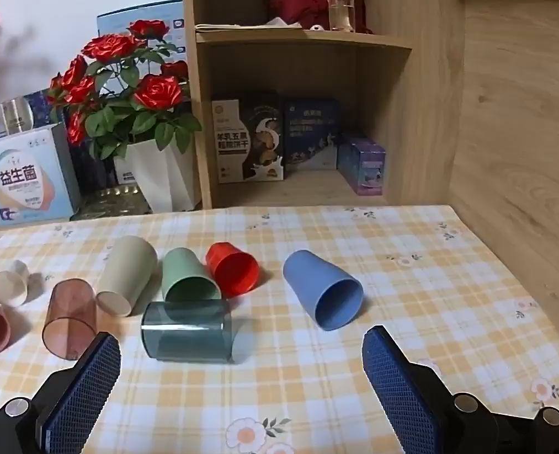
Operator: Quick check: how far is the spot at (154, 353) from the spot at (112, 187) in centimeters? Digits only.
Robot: 69.6
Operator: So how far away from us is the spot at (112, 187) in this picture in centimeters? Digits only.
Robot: 88.6
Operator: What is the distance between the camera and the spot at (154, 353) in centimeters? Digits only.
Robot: 33.4
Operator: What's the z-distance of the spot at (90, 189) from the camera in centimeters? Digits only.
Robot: 84.9
